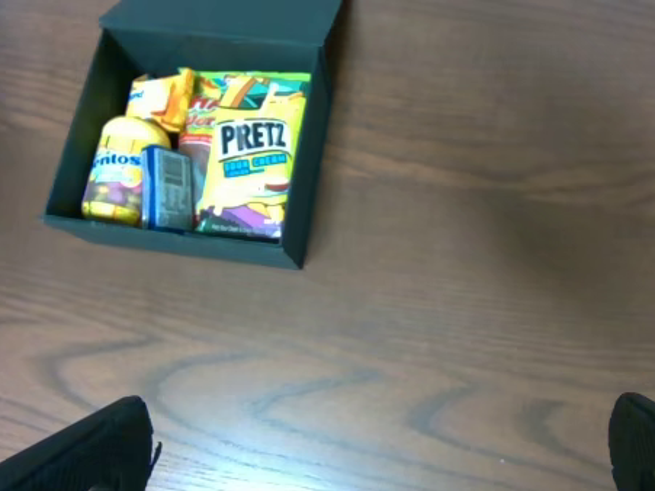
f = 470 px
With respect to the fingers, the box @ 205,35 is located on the left.
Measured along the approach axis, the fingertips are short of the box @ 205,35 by 0.37 m.
